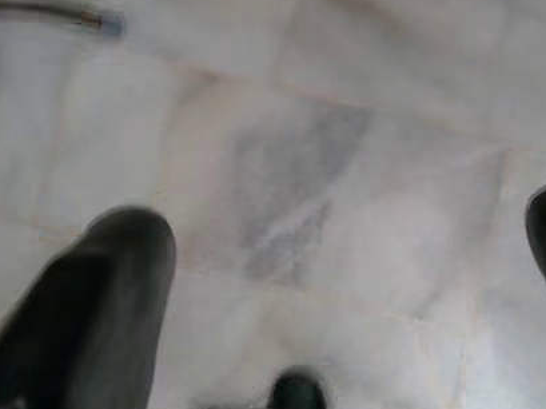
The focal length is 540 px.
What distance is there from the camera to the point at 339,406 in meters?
0.633

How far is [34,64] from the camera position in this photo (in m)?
0.804

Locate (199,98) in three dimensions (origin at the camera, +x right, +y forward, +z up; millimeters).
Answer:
(-98, 725, 141)

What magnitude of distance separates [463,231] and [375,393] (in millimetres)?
224

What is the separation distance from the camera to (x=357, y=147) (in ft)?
2.265

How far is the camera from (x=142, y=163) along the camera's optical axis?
2.319 feet

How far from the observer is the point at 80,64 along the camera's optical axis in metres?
0.781

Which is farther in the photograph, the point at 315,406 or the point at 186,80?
the point at 186,80

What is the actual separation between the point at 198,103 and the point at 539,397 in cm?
56.1

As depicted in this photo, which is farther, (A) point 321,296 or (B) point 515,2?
(B) point 515,2

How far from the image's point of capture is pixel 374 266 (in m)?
0.660

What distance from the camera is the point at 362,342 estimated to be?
0.645 metres

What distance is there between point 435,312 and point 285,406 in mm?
213

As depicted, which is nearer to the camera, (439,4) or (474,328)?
(474,328)

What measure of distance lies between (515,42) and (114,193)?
583 millimetres

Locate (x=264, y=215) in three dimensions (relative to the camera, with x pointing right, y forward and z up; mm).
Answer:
(-10, 681, -15)

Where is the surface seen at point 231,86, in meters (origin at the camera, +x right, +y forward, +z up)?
(-0.055, 0.726, 0.157)

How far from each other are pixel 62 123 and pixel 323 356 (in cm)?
46.9

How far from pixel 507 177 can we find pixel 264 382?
1.298 feet

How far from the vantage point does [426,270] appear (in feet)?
2.144

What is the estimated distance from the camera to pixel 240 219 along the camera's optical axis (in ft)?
2.237
